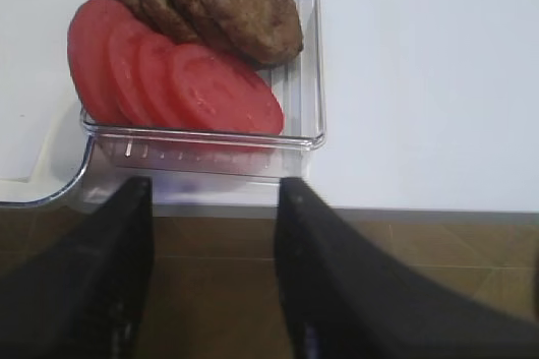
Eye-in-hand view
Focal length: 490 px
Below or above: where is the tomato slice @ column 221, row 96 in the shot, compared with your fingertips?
above
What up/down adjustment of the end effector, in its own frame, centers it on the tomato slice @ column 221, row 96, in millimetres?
down by 32 mm
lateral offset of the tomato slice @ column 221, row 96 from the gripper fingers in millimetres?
right by 4 mm
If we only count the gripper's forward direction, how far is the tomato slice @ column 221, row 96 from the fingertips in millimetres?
around 175 mm
